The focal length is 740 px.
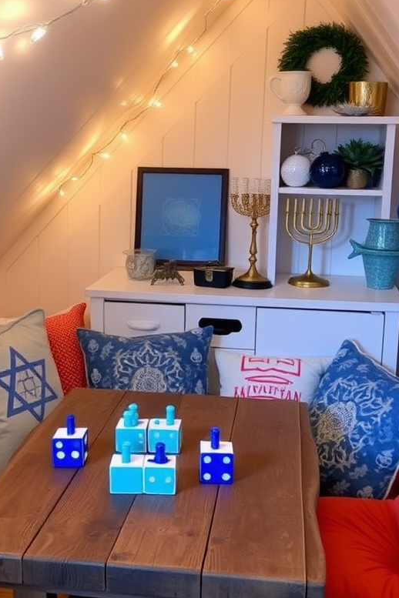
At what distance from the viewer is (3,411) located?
237cm

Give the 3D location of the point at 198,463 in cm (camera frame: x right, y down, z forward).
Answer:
(0, 37, 170)

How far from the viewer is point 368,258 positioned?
281cm

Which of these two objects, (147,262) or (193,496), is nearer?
(193,496)

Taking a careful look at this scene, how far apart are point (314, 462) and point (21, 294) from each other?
191cm

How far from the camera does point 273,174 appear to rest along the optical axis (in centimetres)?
278

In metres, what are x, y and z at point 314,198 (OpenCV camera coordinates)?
(0.46, -0.40, 3.03)

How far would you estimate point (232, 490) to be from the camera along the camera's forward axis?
1.58 m

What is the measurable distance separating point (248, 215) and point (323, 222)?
309mm

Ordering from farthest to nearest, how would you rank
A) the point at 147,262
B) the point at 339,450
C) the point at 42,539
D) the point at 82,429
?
1. the point at 147,262
2. the point at 339,450
3. the point at 82,429
4. the point at 42,539

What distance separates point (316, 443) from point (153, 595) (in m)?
1.10

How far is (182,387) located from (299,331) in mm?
470

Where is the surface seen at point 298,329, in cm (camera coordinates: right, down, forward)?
(35, 11, 266)

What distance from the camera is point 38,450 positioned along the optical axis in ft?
5.80

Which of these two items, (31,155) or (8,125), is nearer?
(8,125)

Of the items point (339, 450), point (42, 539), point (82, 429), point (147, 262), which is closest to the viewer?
point (42, 539)

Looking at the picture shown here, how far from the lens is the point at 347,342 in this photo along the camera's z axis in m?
2.57

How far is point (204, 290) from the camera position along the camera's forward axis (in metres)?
2.74

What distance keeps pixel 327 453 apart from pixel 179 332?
67 cm

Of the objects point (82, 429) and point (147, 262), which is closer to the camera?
point (82, 429)

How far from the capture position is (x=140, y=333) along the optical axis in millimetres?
2742

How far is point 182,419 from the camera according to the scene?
77.4 inches

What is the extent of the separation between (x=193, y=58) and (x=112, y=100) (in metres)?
0.54
